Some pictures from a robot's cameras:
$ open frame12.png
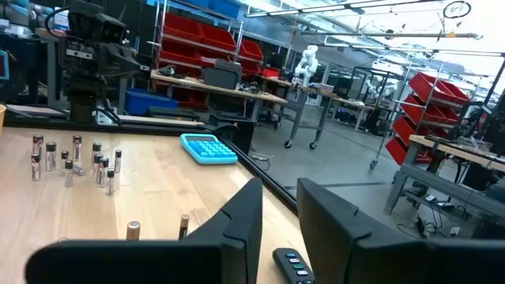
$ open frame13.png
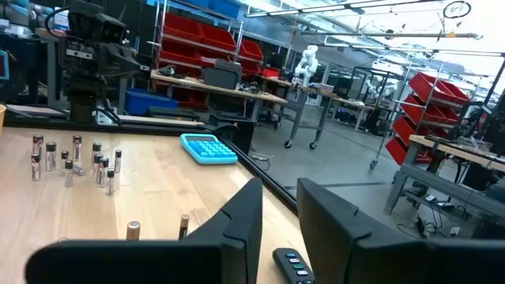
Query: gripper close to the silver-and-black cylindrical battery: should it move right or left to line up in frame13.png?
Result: left
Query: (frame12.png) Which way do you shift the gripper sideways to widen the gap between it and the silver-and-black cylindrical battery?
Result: right
